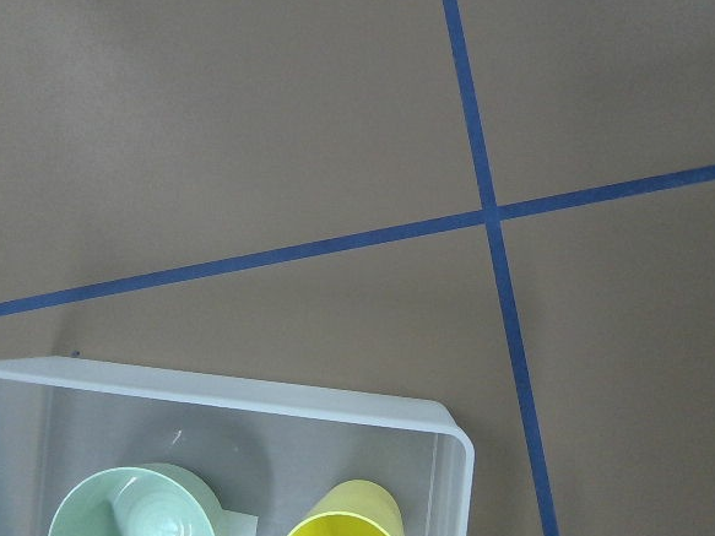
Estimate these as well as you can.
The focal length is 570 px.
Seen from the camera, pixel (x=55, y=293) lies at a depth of 0.435 m.
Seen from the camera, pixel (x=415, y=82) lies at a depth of 0.404 m.
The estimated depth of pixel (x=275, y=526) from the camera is 0.406 m.
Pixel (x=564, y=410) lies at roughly 0.384 m from the camera.
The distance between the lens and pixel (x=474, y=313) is 0.394 m.
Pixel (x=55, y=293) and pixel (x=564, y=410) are 0.381 m apart.
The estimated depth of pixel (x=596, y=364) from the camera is 0.382 m.
